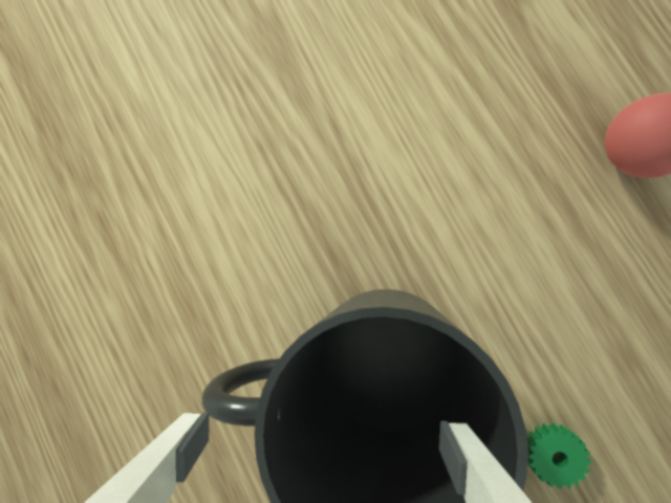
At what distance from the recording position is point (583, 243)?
205mm

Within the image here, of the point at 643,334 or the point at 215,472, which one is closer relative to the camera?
the point at 643,334

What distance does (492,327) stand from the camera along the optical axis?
20.9cm

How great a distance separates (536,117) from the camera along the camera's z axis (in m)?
0.21

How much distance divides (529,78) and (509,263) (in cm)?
10.6

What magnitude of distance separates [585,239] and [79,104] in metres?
0.33

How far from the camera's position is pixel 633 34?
206 millimetres

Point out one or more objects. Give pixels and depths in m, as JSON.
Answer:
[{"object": "mug", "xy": [371, 406], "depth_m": 0.213}, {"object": "gear", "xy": [564, 462], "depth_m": 0.195}, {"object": "ball", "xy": [642, 137], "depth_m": 0.172}]

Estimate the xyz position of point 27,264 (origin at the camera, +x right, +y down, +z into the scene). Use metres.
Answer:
(-0.207, 0.009, 0.253)

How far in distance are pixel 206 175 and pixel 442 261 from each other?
15.5 centimetres

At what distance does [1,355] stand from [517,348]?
329mm

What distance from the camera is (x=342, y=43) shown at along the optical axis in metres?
0.23

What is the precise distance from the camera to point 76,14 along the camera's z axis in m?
0.26

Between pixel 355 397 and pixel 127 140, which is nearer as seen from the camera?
pixel 355 397

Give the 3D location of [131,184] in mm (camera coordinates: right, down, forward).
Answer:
(-133, -43, 244)

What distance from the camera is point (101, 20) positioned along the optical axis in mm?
253

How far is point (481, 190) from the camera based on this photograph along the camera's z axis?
214mm
